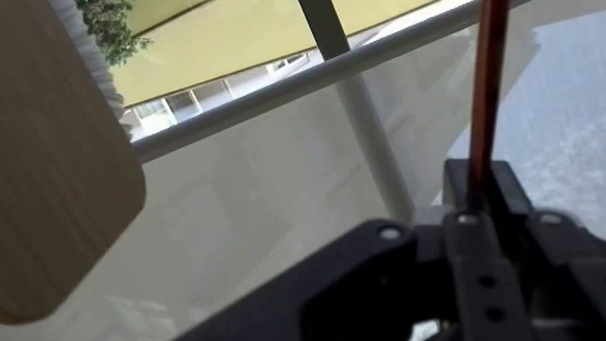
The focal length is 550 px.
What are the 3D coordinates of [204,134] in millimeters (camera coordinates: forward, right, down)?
(958, -163, -62)

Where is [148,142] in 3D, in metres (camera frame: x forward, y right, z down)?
(0.959, -0.253, -0.048)

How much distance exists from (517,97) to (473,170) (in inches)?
34.77

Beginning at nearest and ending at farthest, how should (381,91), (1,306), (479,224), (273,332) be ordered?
(273,332)
(479,224)
(1,306)
(381,91)

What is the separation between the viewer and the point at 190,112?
1029 millimetres

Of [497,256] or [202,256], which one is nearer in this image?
[497,256]

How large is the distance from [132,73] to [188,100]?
0.11 meters

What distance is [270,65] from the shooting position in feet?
3.38

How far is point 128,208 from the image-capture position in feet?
0.72

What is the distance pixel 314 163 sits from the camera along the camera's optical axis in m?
0.98

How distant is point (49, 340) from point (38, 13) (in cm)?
100.3

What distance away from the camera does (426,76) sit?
3.070ft

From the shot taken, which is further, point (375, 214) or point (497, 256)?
point (375, 214)

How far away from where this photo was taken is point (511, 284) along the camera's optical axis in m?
0.09

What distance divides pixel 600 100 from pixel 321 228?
56.9 cm

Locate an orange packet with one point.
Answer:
[492,29]

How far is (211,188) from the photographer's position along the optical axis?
990 mm

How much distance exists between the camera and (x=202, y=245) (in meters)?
1.02
